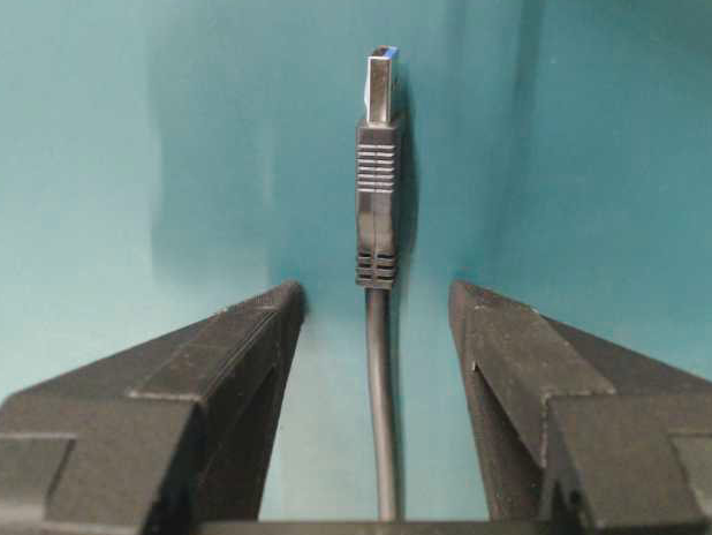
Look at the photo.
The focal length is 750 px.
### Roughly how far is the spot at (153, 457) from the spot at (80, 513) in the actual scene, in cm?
0.9

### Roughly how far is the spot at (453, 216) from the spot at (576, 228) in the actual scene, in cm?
2.5

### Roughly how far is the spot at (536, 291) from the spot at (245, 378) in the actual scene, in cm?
7.2

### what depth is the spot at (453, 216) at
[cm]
15.5

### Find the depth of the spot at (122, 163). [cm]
15.3

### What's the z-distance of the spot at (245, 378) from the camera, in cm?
11.6

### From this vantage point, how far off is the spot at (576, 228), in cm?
15.4

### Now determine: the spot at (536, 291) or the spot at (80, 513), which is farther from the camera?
spot at (536, 291)

